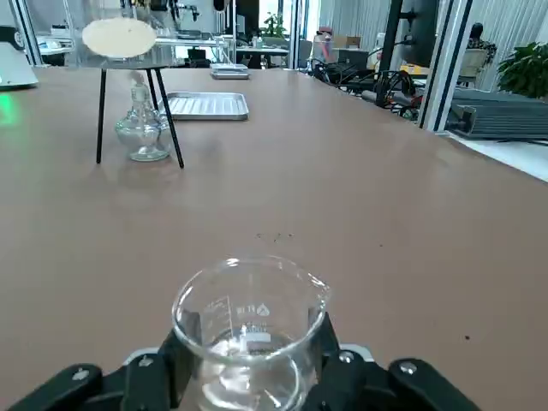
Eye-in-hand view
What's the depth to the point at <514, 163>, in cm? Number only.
53.3

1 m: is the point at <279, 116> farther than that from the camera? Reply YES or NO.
NO.

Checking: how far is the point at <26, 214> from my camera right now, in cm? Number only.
32.0

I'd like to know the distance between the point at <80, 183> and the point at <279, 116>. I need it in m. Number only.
0.457

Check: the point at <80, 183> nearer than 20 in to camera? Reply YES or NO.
YES.

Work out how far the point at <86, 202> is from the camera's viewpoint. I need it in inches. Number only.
13.6

